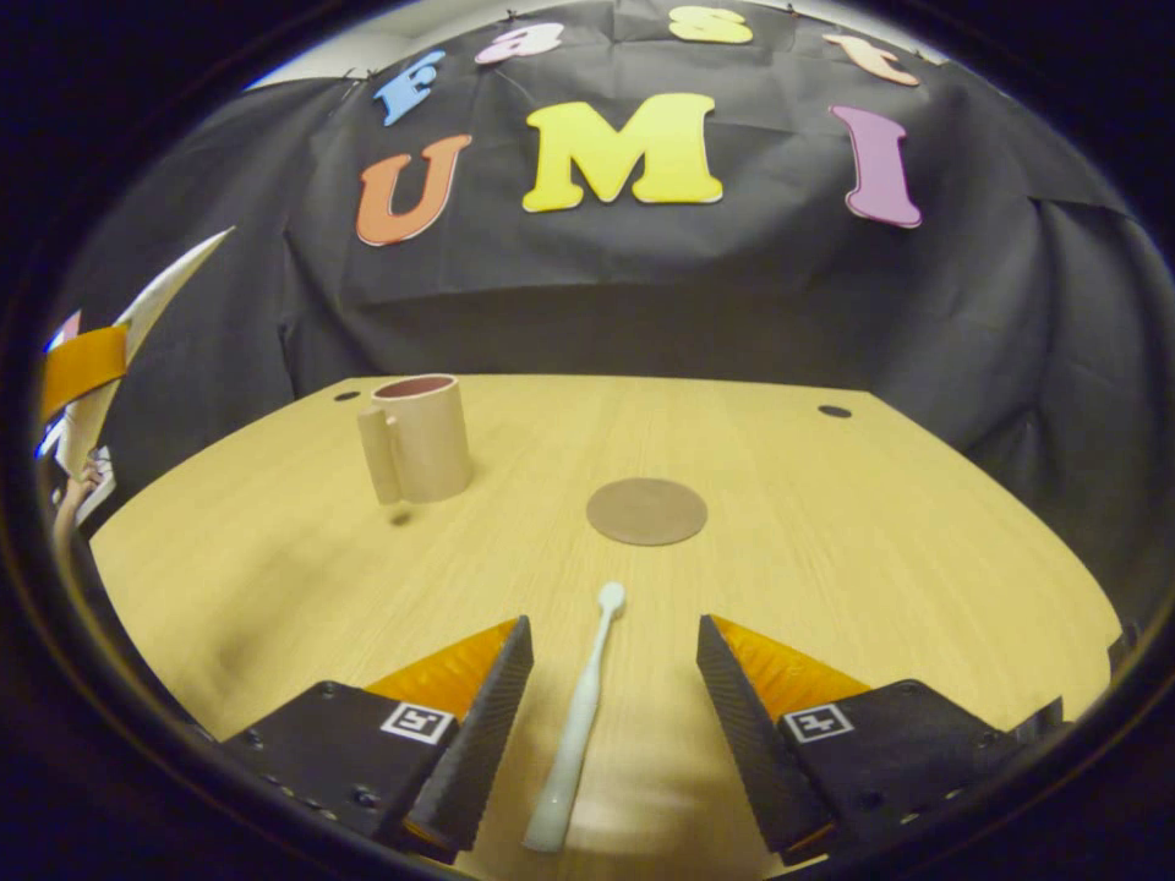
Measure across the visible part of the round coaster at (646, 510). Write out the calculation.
Real span ≈ 9.4 cm
Edges: (586, 512), (706, 512)
Span in the image = 706 - 586 = 120 px
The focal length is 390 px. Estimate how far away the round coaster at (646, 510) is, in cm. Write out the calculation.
Depth = focal length × real span / span in the image = 390 × 9.4 / 120 = 30.6 cm
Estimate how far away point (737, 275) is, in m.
0.58
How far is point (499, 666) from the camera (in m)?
0.10
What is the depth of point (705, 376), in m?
0.69
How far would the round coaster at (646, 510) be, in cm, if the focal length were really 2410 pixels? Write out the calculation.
Depth = focal length × real span / span in the image = 2410 × 9.4 / 120 = 188.8 cm
